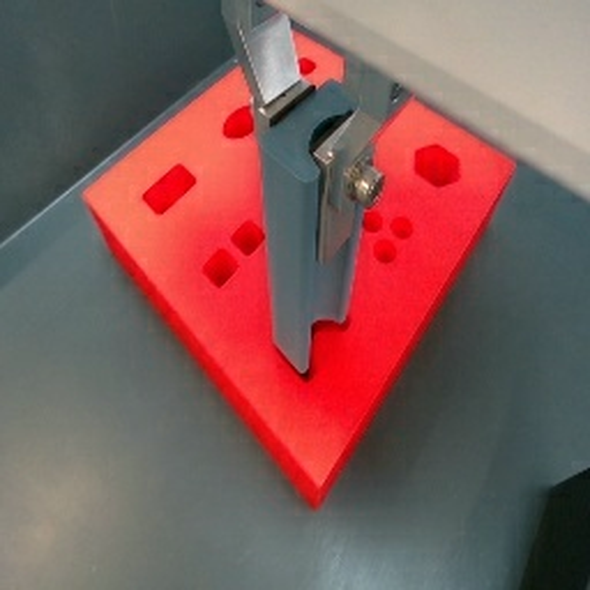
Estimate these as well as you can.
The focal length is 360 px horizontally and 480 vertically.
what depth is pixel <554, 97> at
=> 57 millimeters
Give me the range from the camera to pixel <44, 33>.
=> 284 millimeters
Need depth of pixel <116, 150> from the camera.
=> 355 millimeters
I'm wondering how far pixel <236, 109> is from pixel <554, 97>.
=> 269 millimeters
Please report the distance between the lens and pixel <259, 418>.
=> 190 millimeters
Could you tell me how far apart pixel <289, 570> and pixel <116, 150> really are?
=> 322 millimeters
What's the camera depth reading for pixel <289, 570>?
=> 198 millimeters
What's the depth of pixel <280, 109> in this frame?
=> 126 millimeters
